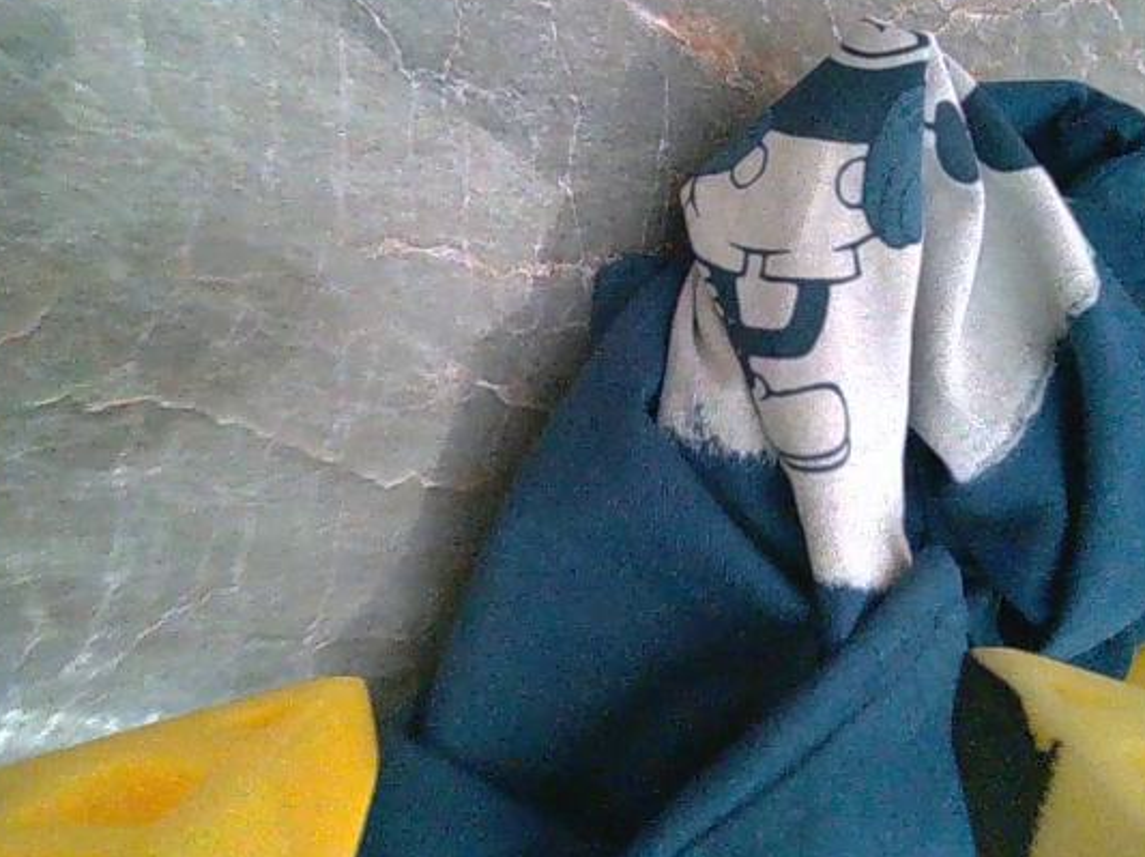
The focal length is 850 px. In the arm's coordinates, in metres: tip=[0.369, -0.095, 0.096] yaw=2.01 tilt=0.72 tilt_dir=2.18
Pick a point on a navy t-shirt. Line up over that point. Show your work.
Navy t-shirt: pixel (619, 617)
Going straight down, the gripper lands at: (369, 465)
Gap right in the image ≈ 0.033 m
Gap up in the image ≈ -0.032 m
Image right, in the arm's axes = (cos(yaw), sin(yaw)) = (cos(2.01), sin(2.01)) = (-0.425, 0.905)
Image up, in the arm's axes = (-sin(yaw), cos(yaw)) = (-0.905, -0.425)
Move = gap right × image right + gap up × image up = 0.033 × (-0.425, 0.905) + (-0.032) × (-0.905, -0.425) = (0.015, 0.043) m
Goal = tip + move = (0.369, -0.095) + (0.015, 0.043) = (0.384, -0.052) m
Length of the move = √(0.015² + 0.043²) = 0.046 m
Lined up to begin with (within 0.02 m)? 0.046 ≥ 0.02, so no
